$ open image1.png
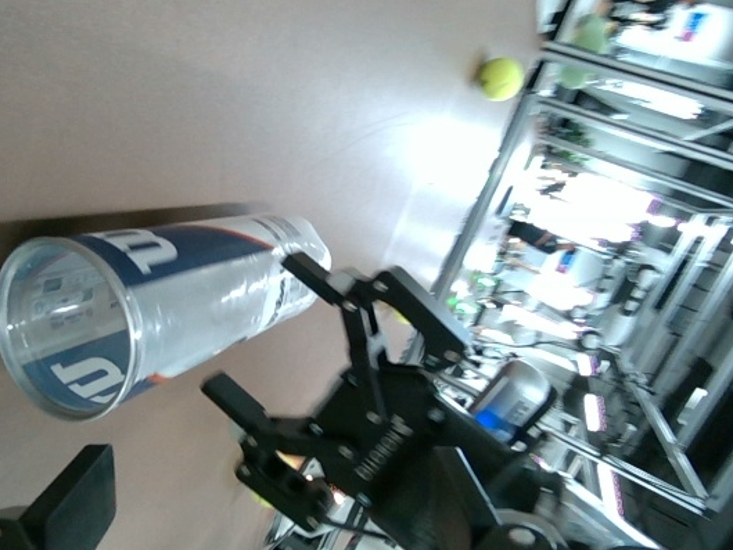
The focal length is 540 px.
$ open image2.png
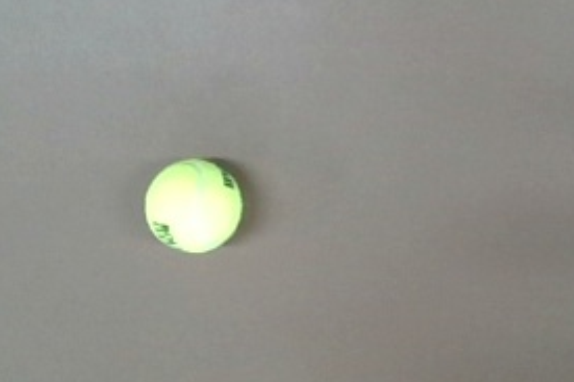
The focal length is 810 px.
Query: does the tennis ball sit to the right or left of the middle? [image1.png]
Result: right
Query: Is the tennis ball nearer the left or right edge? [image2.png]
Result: left
